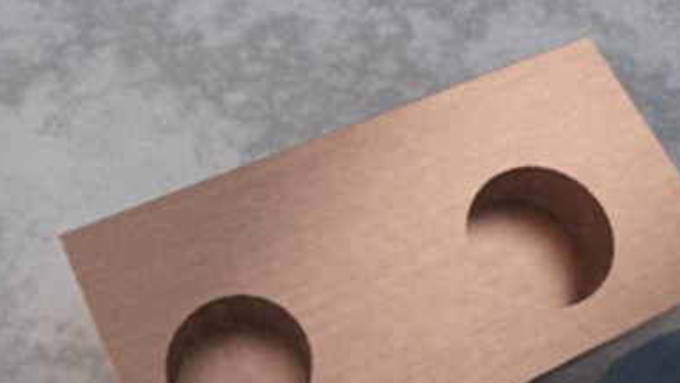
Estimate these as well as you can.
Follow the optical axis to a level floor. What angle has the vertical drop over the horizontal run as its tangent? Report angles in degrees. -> 65°
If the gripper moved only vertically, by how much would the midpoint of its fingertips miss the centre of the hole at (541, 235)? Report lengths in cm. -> 9 cm
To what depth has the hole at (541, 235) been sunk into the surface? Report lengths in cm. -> 2 cm
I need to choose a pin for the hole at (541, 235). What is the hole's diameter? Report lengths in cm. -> 4 cm
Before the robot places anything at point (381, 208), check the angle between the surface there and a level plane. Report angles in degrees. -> 0°
